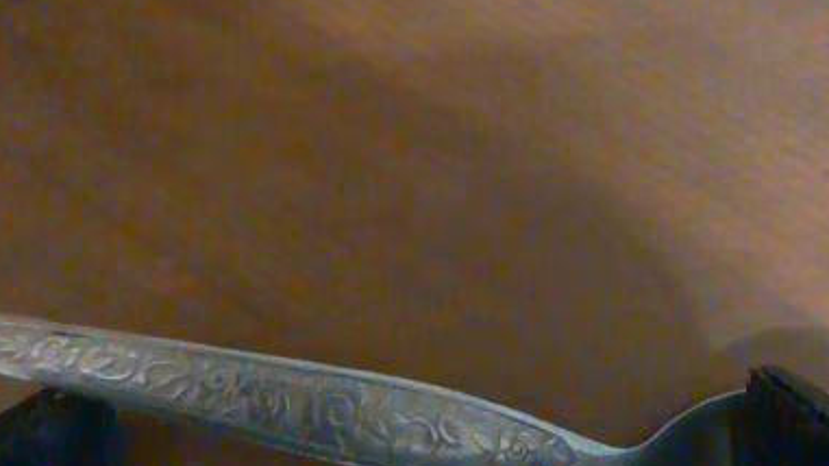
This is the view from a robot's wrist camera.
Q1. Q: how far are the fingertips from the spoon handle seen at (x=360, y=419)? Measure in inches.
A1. 0.4 in

